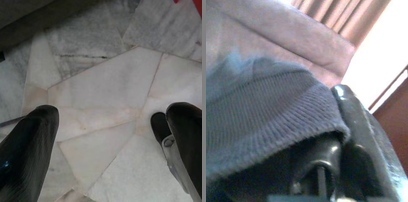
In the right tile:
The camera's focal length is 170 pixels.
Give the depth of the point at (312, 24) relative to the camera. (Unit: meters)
0.93 m
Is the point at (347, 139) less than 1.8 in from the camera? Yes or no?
no
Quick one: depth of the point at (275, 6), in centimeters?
84 cm
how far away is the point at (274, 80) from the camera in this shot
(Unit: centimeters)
8 cm
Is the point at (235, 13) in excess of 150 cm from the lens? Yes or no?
no
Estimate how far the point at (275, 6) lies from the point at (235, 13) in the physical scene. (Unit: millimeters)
198 mm
